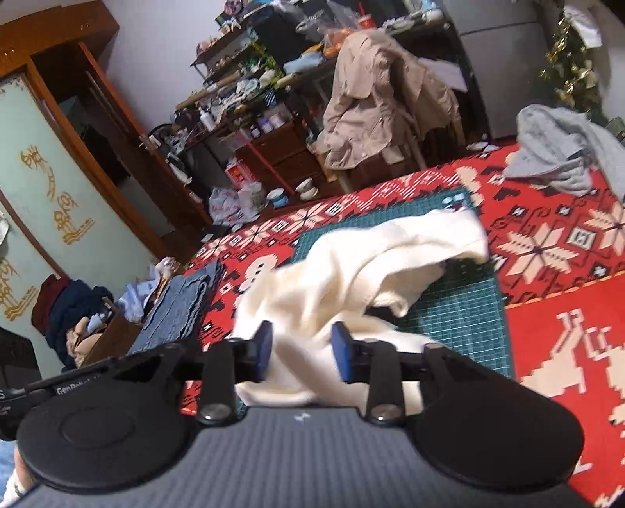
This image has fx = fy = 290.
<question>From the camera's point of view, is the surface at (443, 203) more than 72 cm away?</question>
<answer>no</answer>
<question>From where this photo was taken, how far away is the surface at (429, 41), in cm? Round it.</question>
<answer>Around 106 cm.</answer>
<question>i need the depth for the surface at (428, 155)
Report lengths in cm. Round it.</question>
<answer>It's about 146 cm away.</answer>
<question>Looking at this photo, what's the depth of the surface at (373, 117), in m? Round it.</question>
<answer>Depth: 0.91 m.</answer>
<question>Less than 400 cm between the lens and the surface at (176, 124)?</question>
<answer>yes</answer>
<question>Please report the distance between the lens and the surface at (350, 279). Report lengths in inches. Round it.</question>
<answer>It's 10 in away.</answer>
